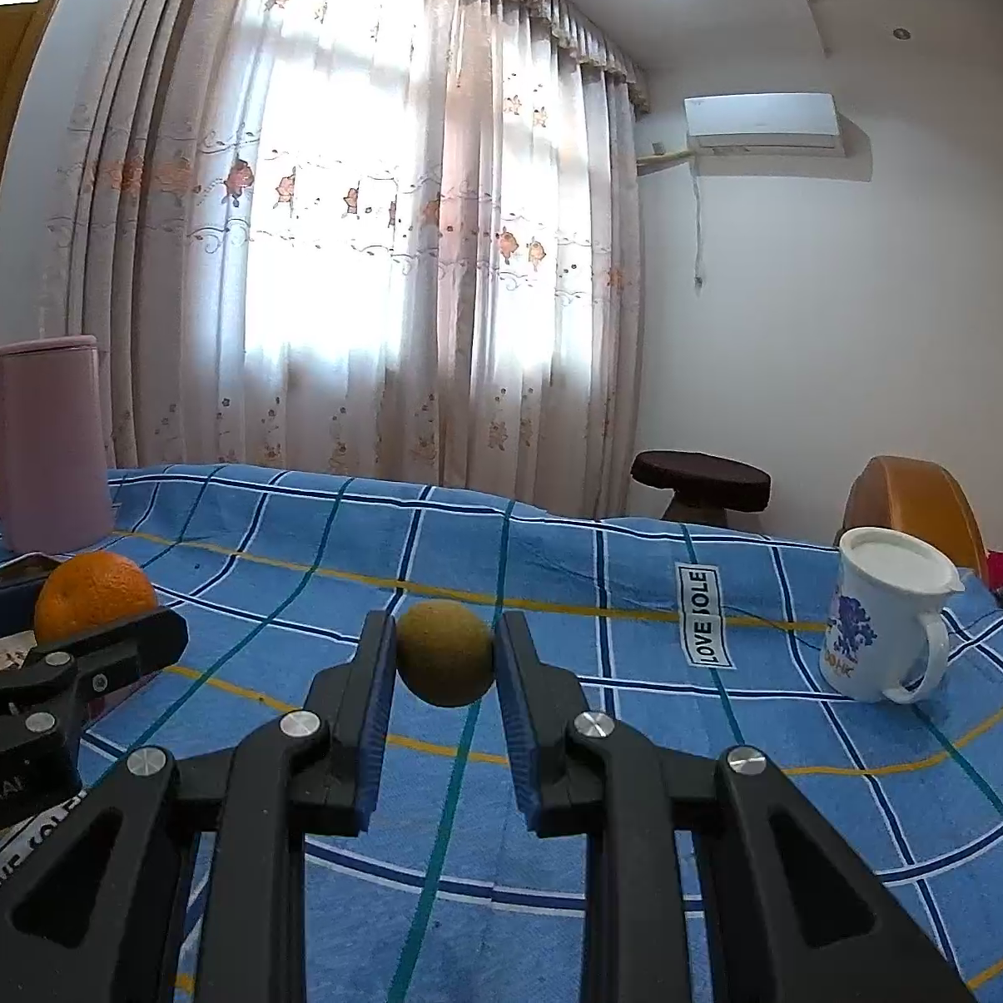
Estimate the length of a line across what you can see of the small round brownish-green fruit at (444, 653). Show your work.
True span ≈ 2.7 cm
Endpoints: (444, 600), (444, 707)
Span in pixels = 707 - 600 = 107 px
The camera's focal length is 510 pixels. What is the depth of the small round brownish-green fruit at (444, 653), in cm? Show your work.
Depth = focal length * true span / span in pixels = 510 * 2.7 / 107 = 12.9 cm
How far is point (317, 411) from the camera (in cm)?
133.3
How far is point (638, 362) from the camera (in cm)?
232.6
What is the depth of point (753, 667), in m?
0.29
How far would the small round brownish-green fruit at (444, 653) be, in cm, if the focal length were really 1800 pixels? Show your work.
Depth = focal length * true span / span in pixels = 1800 * 2.7 / 107 = 45.4 cm
